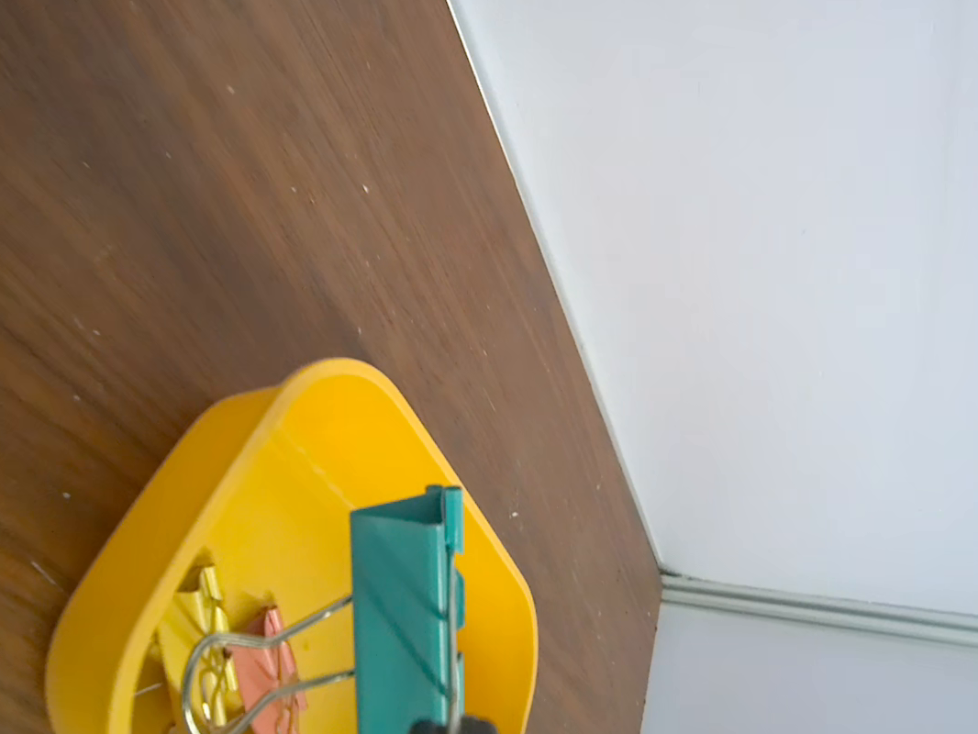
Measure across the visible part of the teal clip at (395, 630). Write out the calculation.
True size ≈ 2.0 cm
Edge pixels: (354, 632), (461, 628)
Apparent size = √((461 - 354)² + (632 - 628)²) = 107 px
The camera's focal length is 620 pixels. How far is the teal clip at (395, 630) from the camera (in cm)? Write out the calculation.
Distance = focal length × true size / apparent size = 620 × 2.0 / 107 = 11.6 cm
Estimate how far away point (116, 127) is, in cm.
23.5
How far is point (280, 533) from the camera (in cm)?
29.2
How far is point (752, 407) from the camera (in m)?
0.60
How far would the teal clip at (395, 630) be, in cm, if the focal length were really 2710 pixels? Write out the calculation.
Distance = focal length × true size / apparent size = 2710 × 2.0 / 107 = 50.7 cm
